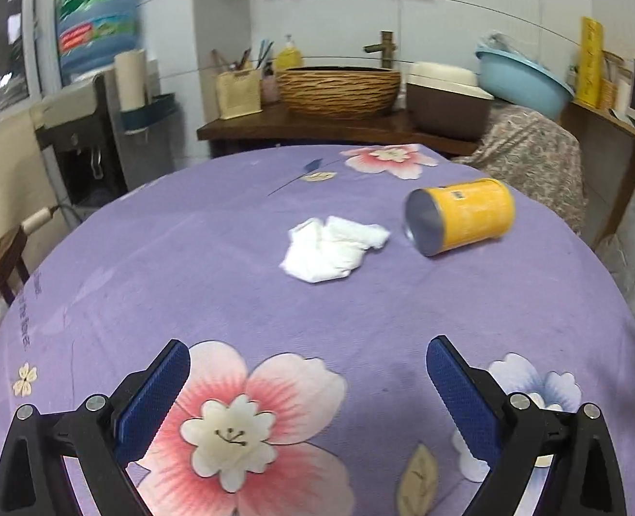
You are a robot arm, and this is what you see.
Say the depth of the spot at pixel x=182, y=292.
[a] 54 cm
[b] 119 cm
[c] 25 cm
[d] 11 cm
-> c
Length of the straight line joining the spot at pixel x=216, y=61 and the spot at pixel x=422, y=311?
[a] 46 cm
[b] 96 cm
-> b
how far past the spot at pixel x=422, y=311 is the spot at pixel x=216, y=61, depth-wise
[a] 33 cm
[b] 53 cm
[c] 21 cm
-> b
